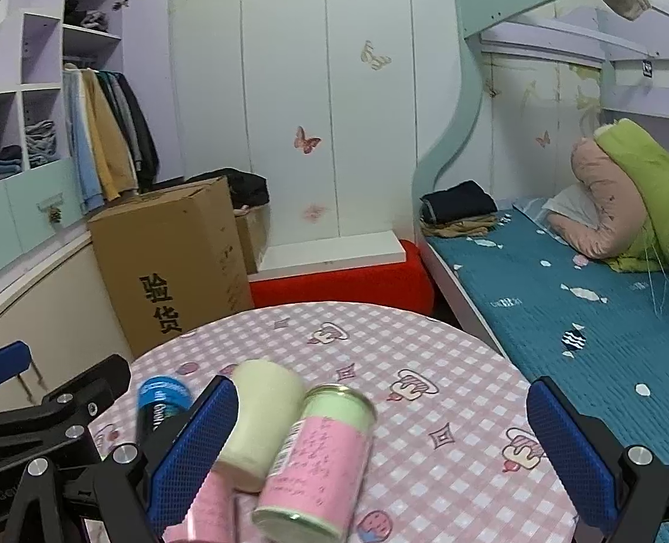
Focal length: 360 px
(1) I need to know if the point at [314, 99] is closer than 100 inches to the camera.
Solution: Yep
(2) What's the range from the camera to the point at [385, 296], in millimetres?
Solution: Around 1478 millimetres
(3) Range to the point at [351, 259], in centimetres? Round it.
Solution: Around 150 centimetres
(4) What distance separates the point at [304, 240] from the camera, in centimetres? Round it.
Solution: Around 178 centimetres
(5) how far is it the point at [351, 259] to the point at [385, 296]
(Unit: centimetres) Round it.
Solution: Around 21 centimetres
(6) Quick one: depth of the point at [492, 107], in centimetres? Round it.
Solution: Around 151 centimetres
